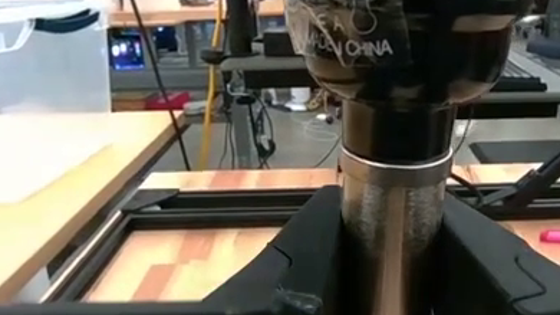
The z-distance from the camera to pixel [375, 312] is 8.6 centimeters.
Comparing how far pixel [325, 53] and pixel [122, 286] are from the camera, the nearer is pixel [325, 53].
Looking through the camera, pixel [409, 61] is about 6.9 centimeters away.
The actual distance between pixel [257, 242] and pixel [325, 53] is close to 48.9 centimeters.
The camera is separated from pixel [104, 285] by 49.5 centimeters.
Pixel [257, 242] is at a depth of 54.9 centimeters.
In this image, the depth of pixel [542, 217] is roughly 55.1 centimeters.
